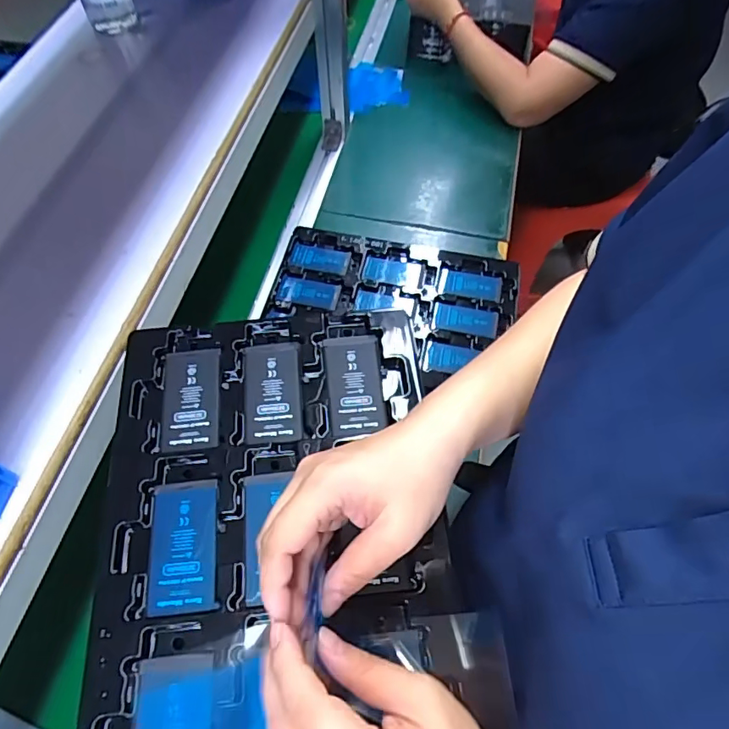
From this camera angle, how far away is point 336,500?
249mm

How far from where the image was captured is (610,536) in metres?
0.199

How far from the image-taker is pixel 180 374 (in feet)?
1.297

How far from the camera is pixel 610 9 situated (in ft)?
2.568

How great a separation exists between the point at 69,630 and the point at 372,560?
40.3cm

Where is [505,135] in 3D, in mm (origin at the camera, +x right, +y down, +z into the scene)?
(239, -389, 891)

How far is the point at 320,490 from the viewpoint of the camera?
0.249 metres

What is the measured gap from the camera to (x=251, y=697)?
28.7 centimetres

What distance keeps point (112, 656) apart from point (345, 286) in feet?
1.702

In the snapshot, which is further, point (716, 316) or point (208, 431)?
point (208, 431)

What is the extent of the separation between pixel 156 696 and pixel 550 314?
0.347m

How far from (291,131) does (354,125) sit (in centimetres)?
11.4

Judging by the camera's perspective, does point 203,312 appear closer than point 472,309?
No

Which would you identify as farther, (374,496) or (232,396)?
(232,396)

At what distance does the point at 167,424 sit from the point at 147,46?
22.23 inches

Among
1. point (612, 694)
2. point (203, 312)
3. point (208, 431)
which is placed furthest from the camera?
point (203, 312)

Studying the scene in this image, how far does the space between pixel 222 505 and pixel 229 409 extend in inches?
2.96

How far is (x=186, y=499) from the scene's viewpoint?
0.344 meters

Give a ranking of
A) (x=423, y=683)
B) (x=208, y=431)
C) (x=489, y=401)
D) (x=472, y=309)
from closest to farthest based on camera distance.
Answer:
(x=423, y=683)
(x=489, y=401)
(x=208, y=431)
(x=472, y=309)

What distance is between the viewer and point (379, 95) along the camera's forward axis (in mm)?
952

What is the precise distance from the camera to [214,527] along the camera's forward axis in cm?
33.5

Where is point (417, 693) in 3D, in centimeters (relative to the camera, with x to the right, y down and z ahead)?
(2.6, 15.9, 24.0)

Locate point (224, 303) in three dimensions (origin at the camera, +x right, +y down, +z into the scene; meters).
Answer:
(-0.243, -0.105, 0.880)
